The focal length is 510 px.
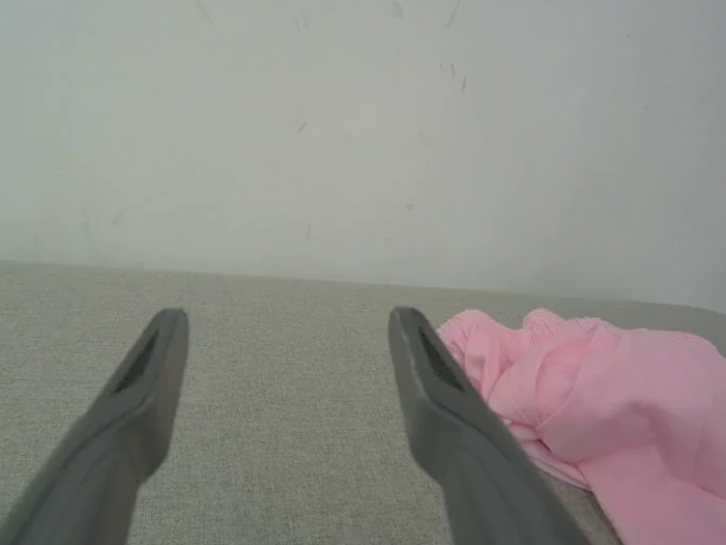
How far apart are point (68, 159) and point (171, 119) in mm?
123

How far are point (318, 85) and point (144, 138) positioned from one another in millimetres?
202

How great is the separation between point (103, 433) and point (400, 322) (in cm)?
5.7

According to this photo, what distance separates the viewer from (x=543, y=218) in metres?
0.721

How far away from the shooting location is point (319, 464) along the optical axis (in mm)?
272

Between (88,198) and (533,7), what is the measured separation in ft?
1.793

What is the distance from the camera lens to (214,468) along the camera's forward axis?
254 millimetres

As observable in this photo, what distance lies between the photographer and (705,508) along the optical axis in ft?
0.892

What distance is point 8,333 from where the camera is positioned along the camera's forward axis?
0.318m

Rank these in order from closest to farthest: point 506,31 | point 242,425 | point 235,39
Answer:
1. point 242,425
2. point 235,39
3. point 506,31

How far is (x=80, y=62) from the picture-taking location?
49.5cm

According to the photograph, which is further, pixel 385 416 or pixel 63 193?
pixel 63 193

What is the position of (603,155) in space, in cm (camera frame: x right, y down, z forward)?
(31.1, -15.2, 69.8)

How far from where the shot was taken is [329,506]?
0.250 m

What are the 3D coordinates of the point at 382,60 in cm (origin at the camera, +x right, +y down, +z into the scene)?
(2.0, -23.4, 57.2)

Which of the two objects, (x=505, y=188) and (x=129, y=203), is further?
(x=505, y=188)

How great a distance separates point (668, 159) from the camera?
0.726 m

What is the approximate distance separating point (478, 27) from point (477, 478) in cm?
60.4

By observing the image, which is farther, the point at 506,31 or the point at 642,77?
the point at 642,77

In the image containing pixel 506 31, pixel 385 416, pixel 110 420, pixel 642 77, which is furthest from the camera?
pixel 642 77

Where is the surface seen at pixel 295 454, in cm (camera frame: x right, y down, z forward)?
(-3.7, 10.0, 27.5)

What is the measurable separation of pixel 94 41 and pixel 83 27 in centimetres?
1.6

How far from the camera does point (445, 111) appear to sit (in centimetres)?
61.8
